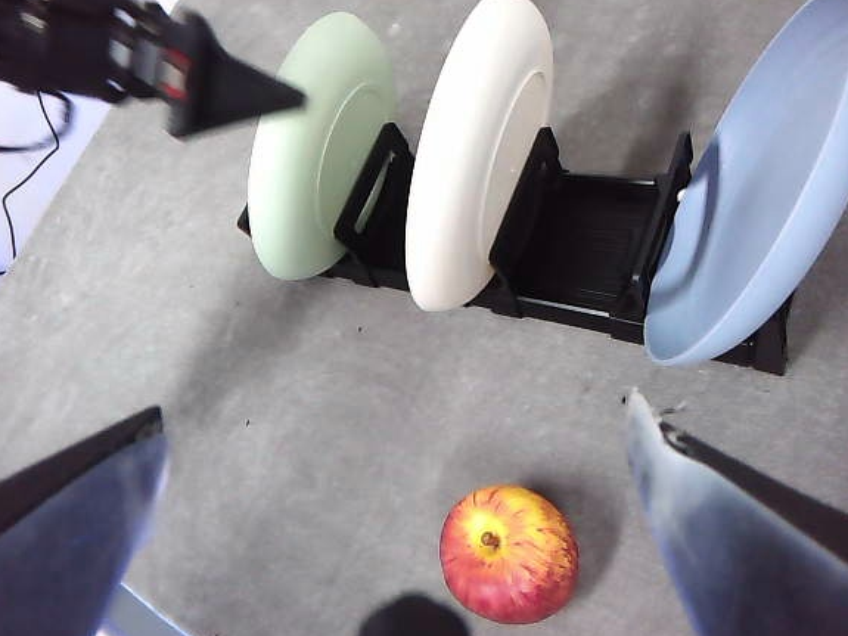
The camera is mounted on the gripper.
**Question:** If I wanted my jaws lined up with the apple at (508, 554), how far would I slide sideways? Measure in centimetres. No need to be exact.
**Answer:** The arm's lateral step to align the jaws with the apple at (508, 554) is 5 centimetres right.

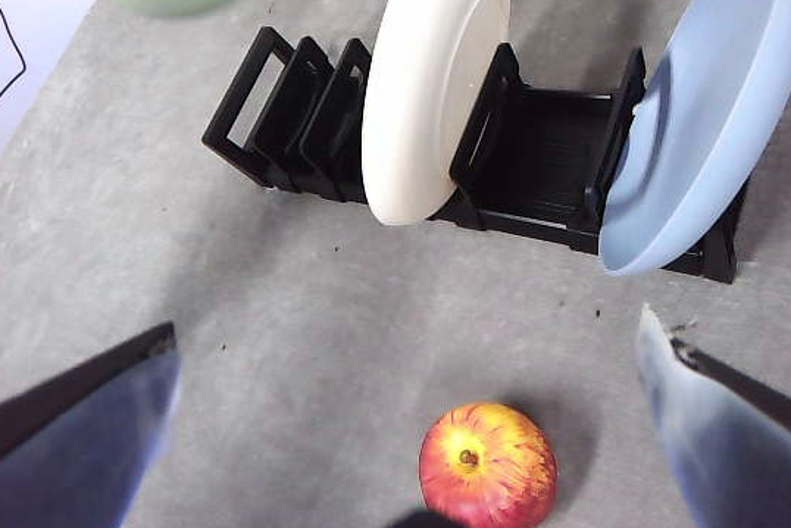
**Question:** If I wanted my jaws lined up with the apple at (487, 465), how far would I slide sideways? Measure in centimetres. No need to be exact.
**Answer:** The arm's lateral step to align the jaws with the apple at (487, 465) is 4 centimetres right.

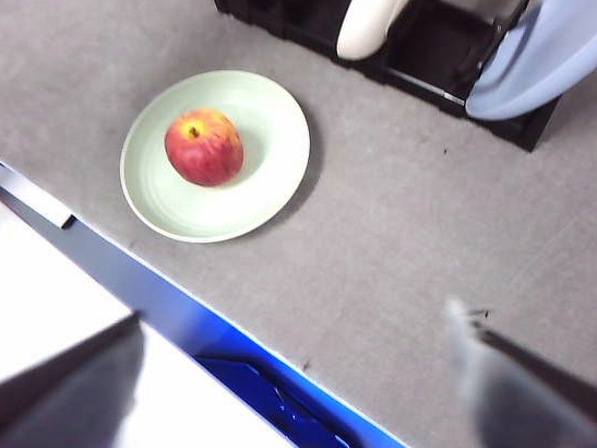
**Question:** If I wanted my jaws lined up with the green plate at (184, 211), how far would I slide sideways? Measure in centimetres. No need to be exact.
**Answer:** The arm's lateral step to align the jaws with the green plate at (184, 211) is 12 centimetres left.

